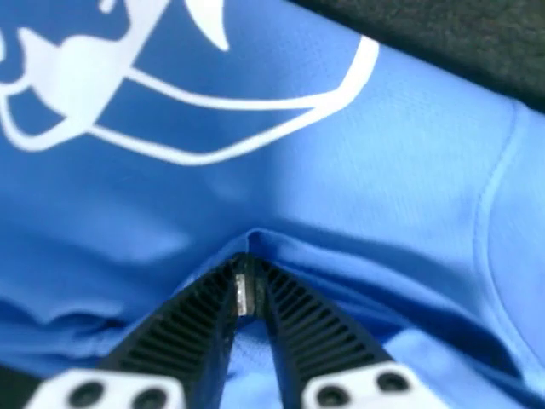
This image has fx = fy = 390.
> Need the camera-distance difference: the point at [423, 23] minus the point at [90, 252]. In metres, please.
-0.022 m
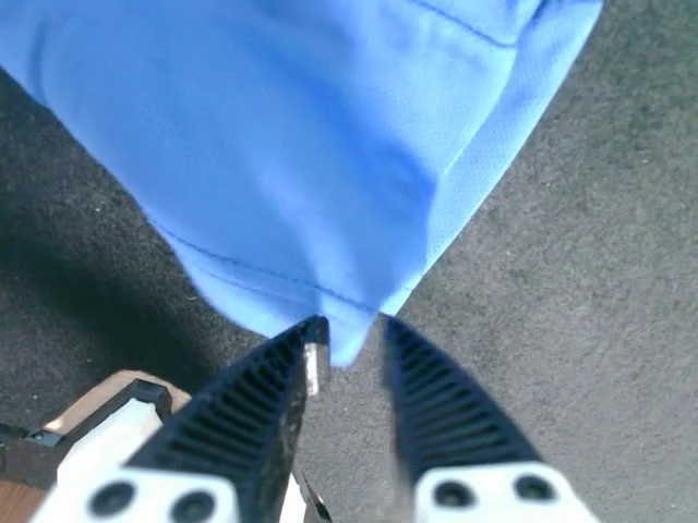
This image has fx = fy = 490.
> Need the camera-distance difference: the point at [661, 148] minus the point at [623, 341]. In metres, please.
-0.032 m
